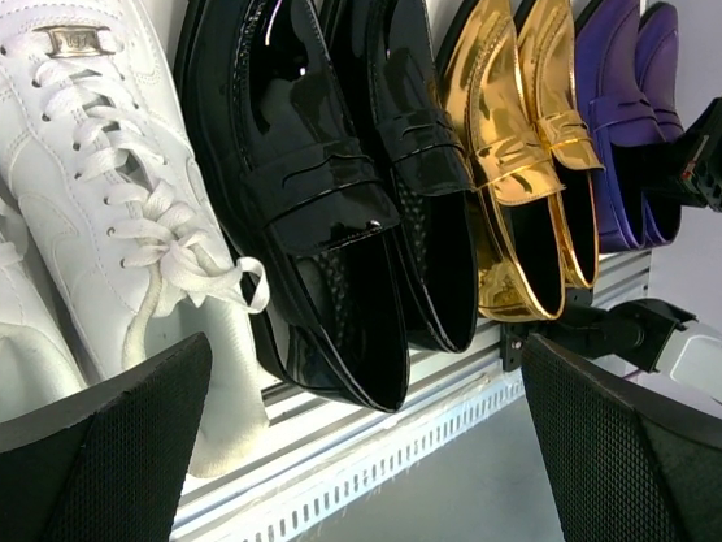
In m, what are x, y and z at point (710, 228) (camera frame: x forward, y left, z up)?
(0.740, -0.523, 0.064)

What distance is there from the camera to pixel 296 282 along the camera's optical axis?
0.956ft

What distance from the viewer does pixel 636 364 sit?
0.53 m

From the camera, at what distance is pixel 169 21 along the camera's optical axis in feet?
0.96

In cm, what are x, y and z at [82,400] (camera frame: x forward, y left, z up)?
(9.3, 5.1, -2.4)

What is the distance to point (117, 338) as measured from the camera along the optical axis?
0.21m

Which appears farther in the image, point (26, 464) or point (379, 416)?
point (379, 416)

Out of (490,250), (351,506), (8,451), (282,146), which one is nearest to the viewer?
(8,451)

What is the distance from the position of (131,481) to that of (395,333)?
244mm

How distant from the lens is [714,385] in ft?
1.55

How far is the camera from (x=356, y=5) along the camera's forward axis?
329 millimetres

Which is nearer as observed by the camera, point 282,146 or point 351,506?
point 282,146

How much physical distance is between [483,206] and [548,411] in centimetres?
31.1

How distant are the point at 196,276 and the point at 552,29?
16.13 inches

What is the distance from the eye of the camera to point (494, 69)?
413mm

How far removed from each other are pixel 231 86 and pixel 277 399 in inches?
8.97

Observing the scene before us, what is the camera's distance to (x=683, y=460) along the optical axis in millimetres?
68

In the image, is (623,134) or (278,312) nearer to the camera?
(278,312)

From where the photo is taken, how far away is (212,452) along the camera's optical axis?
9.13 inches

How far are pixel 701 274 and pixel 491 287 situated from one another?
527mm

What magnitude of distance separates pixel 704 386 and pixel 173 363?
533mm

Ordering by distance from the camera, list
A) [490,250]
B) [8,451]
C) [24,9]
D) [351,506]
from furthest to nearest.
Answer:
[351,506]
[490,250]
[24,9]
[8,451]

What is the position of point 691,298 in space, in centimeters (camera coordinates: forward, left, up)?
(78.2, -52.2, -4.3)
